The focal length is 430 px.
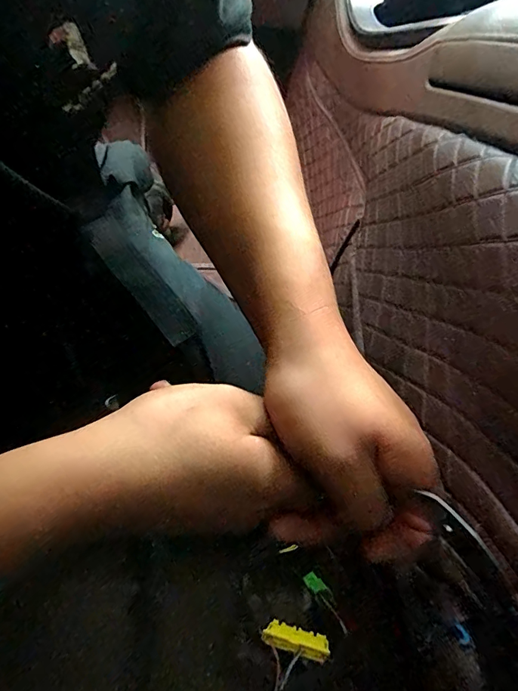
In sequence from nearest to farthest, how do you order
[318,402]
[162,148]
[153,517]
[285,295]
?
[153,517] < [318,402] < [285,295] < [162,148]

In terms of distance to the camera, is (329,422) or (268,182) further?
(268,182)

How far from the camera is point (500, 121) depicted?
0.744 feet

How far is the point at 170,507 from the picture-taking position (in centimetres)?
18.0

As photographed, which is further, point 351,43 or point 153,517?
point 351,43

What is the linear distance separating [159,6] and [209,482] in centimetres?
27.0

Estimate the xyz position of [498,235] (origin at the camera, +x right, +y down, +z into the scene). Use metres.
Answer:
(0.114, -0.052, 0.204)

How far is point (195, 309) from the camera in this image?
388mm

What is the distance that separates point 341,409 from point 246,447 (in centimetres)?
4.7

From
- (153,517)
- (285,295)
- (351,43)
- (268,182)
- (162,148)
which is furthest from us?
(351,43)

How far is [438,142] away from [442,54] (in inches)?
3.20

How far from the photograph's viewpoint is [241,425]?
0.664ft

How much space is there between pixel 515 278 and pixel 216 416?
14.7 cm

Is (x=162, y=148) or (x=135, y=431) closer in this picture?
(x=135, y=431)

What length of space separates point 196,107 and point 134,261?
0.155m

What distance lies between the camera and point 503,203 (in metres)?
0.206

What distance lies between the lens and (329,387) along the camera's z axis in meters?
0.202

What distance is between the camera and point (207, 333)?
0.378 metres

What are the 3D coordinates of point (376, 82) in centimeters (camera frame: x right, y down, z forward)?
(12.9, -28.9, 47.1)

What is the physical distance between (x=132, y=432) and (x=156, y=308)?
20.9 centimetres

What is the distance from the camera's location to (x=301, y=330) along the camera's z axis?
8.40 inches

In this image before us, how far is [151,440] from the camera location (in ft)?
0.616

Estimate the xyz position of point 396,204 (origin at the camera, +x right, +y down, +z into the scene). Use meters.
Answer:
(0.119, -0.122, 0.371)
